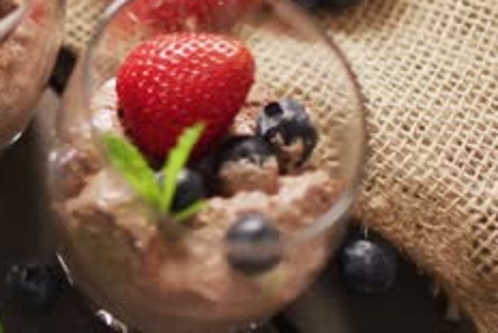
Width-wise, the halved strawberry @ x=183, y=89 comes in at 1.2 inches.
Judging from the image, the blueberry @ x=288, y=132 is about 0.6 inches long.
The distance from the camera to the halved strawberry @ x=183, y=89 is 16.5 inches.
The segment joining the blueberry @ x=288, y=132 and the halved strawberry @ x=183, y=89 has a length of 1.1 inches.
